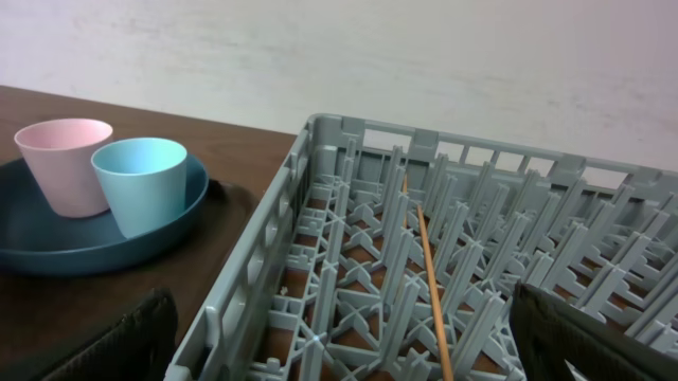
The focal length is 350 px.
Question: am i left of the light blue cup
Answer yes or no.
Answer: no

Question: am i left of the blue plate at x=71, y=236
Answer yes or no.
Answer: no

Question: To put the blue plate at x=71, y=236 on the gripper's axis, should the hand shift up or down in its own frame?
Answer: down

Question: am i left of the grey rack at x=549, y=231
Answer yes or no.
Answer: yes

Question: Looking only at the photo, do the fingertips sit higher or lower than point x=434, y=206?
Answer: lower

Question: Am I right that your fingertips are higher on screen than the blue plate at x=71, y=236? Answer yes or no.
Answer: no

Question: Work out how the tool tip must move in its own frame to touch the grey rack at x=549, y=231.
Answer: 0.266 m to the right, then 0.155 m down, then 0.299 m forward

